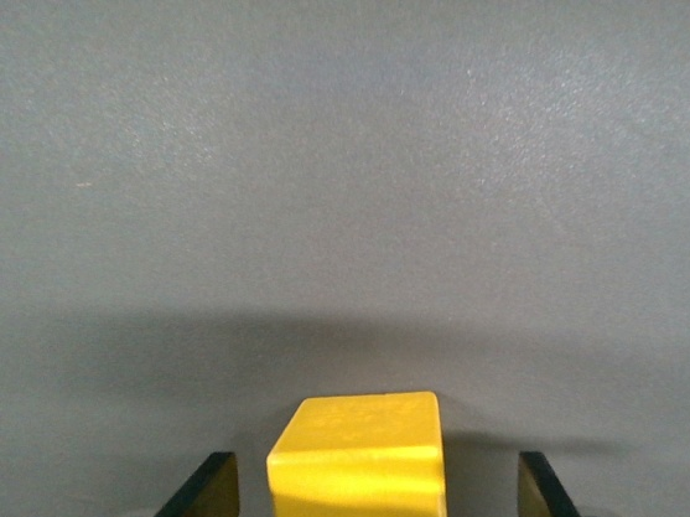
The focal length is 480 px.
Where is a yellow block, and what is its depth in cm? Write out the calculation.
Location: (356, 461)
Opposite edges: (273, 503), (444, 492)
Apparent size = sqrt((444 - 273)^2 + (503 - 492)^2) = 171 px
True size ≈ 4.7 cm
Depth = focal length * true size / apparent size = 480 * 4.7 / 171 = 13.2 cm
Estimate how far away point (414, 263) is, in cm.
17.4
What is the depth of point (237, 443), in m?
0.184
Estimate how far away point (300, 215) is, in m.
0.173
